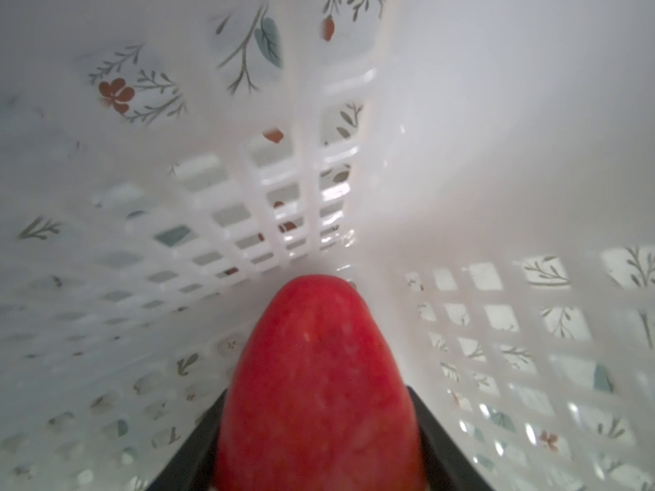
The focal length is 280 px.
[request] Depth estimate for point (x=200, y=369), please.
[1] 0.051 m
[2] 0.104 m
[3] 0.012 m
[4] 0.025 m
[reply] 2
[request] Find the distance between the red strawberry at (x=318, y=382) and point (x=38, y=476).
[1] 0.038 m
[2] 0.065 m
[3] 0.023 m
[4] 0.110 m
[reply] 4
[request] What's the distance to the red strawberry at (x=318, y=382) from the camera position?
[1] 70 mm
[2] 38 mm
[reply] 1
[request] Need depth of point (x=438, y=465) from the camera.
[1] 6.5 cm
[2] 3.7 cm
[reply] 1
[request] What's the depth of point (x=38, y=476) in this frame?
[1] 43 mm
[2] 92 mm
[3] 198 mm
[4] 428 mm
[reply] 2
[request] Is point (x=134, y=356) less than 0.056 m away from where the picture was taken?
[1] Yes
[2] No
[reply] 2
